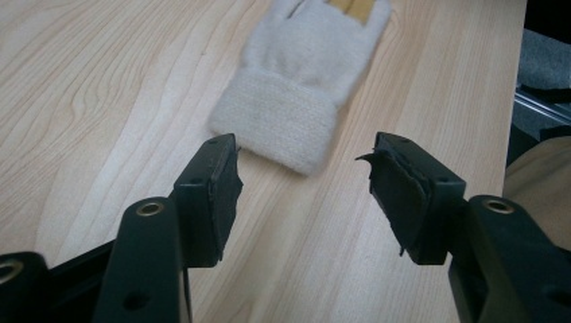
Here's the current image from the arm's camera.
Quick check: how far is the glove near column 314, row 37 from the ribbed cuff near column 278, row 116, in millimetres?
69 mm

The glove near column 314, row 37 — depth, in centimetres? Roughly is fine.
21 cm

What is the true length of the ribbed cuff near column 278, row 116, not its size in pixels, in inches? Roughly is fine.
3 in

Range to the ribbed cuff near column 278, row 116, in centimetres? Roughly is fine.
18 cm

